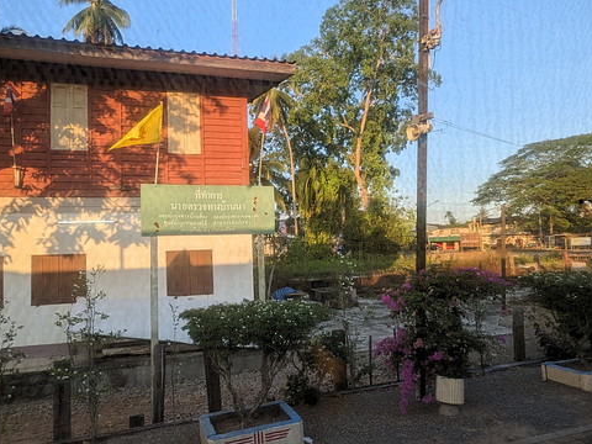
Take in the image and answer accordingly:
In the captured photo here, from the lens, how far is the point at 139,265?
1022 centimetres

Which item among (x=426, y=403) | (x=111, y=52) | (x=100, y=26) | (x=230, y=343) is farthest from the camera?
(x=100, y=26)

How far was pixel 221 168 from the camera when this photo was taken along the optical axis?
1108cm

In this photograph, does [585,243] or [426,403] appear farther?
[585,243]

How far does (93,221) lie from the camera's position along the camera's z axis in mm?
9928

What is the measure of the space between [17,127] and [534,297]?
33.9ft

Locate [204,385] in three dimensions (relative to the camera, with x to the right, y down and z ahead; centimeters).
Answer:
(-155, 274, 767)

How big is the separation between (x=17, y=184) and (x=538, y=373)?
1029cm

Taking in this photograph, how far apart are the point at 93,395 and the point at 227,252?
618cm

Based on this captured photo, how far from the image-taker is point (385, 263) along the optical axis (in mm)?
23282

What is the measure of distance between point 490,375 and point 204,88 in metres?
8.55

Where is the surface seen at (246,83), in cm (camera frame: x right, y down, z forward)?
(-123, -341, 1123)

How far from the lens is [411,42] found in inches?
1077

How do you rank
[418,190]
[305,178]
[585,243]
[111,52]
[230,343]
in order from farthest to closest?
[585,243]
[305,178]
[111,52]
[418,190]
[230,343]

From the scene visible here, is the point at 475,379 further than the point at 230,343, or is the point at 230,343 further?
the point at 475,379

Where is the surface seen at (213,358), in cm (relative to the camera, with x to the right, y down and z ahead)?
(-86, 143, 480)

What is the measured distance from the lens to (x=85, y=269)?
987cm

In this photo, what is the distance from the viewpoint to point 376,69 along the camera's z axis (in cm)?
2779

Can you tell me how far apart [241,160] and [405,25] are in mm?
20005

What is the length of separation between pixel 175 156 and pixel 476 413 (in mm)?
8130

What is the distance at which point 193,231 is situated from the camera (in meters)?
6.05

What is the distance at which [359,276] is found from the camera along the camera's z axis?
20942mm
